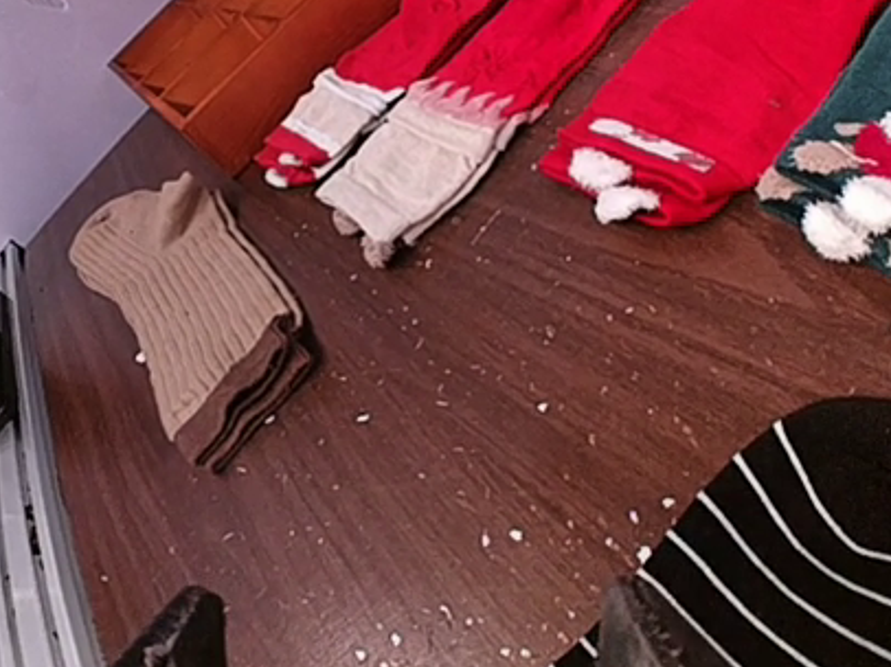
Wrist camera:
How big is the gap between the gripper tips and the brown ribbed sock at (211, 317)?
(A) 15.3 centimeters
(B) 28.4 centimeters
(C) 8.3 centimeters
(B)
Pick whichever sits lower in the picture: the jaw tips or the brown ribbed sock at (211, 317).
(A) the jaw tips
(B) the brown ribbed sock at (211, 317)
(A)
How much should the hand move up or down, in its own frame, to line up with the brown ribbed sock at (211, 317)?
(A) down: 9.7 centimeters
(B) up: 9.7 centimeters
(A)
